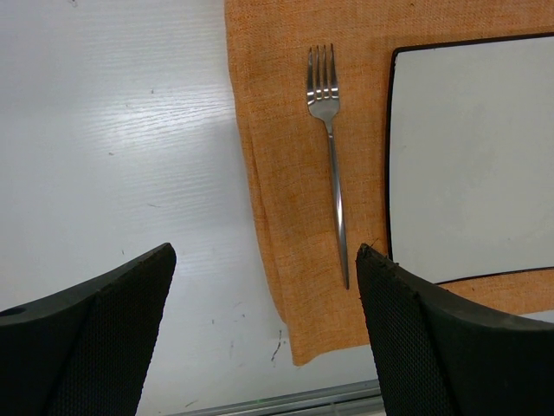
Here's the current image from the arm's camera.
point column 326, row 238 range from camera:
31.9 cm
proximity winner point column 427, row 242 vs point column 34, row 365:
point column 34, row 365
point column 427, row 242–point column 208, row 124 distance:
22.7 cm
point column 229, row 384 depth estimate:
37.5 cm
